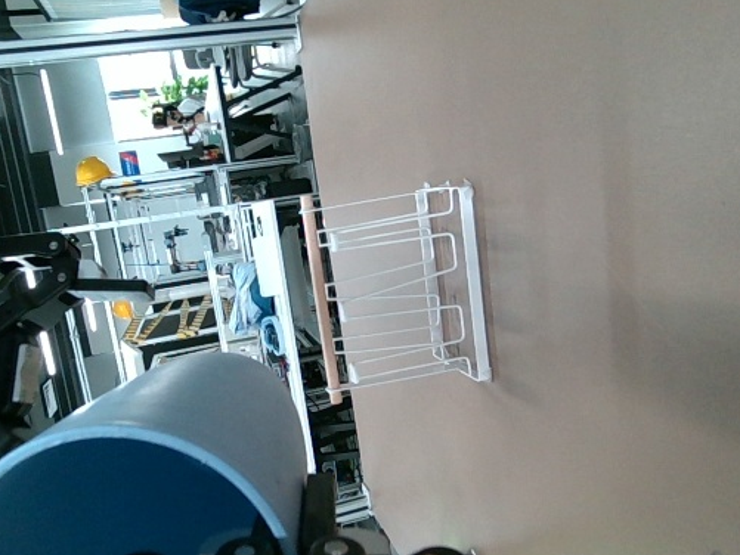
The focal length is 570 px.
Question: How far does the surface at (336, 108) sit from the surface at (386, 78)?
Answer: approx 310 millimetres

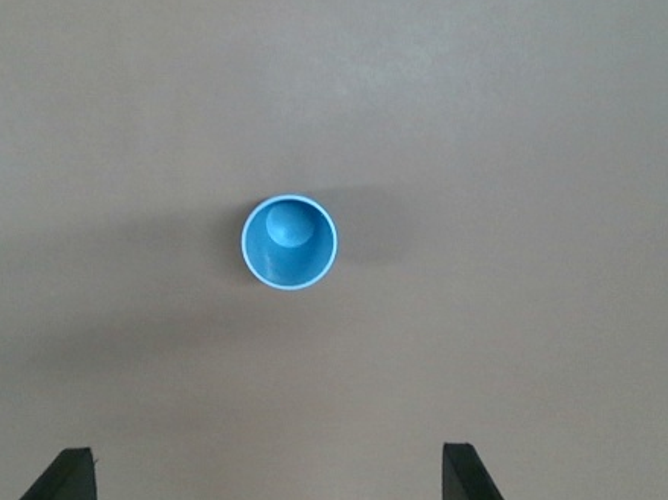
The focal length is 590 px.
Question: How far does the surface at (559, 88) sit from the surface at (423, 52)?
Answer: approx 133 millimetres

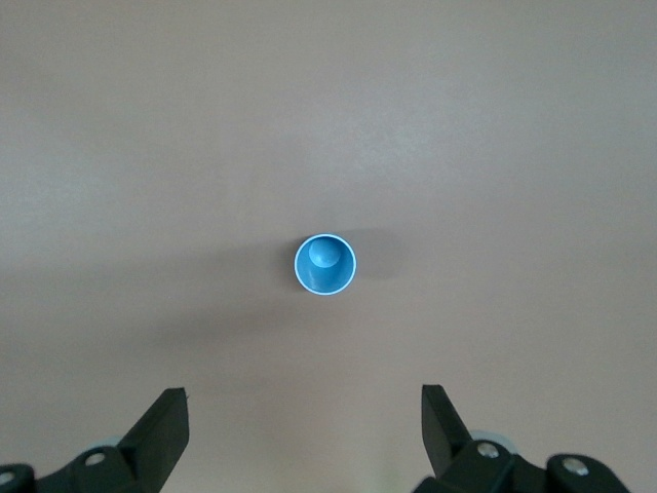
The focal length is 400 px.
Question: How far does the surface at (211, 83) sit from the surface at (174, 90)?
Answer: approx 55 millimetres

